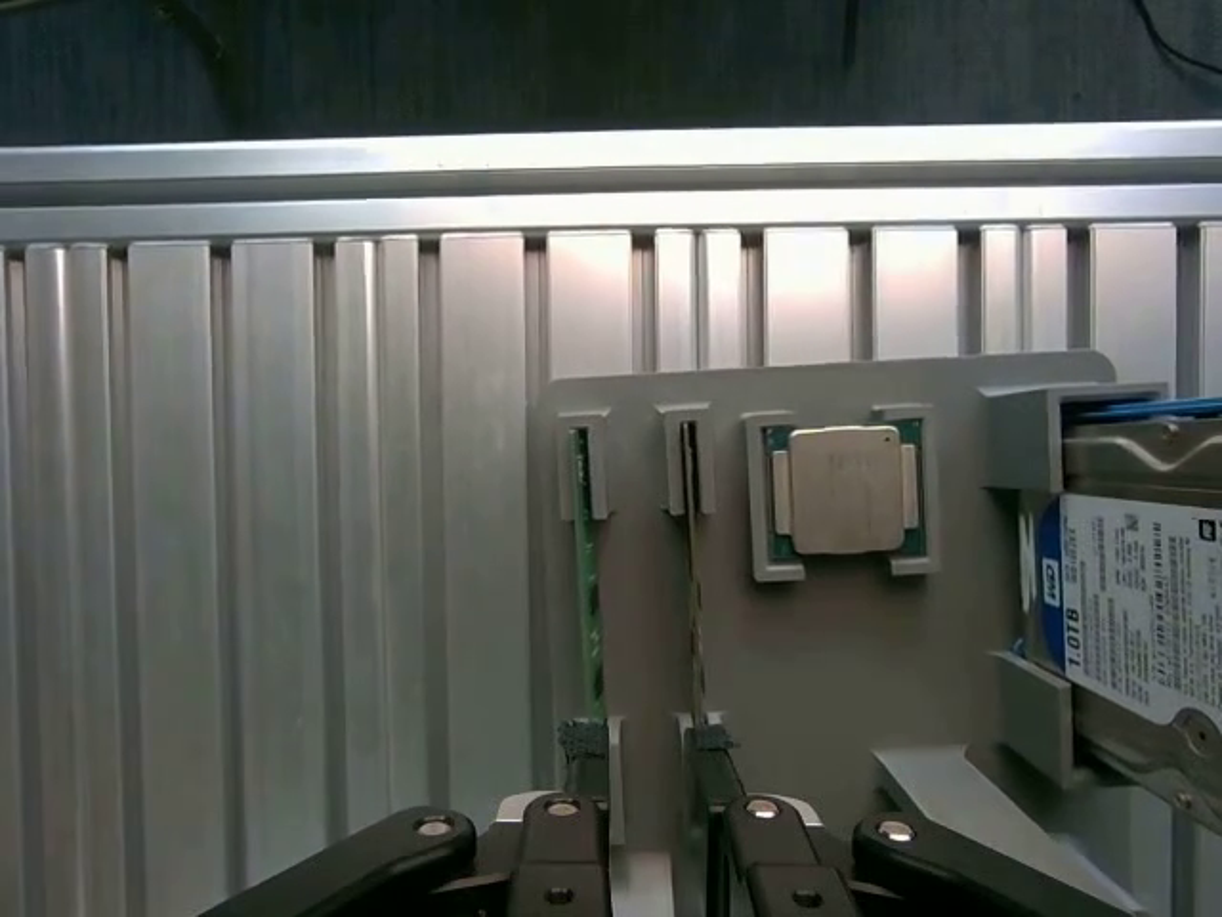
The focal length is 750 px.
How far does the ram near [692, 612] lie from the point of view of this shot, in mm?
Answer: 267 mm
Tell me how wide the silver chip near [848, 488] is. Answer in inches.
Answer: 1.5 in
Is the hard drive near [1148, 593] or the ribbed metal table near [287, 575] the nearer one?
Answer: The hard drive
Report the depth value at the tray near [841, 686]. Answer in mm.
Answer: 272 mm
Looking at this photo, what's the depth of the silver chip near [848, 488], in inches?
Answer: 10.1 in
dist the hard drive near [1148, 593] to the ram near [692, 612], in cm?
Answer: 13.5 cm
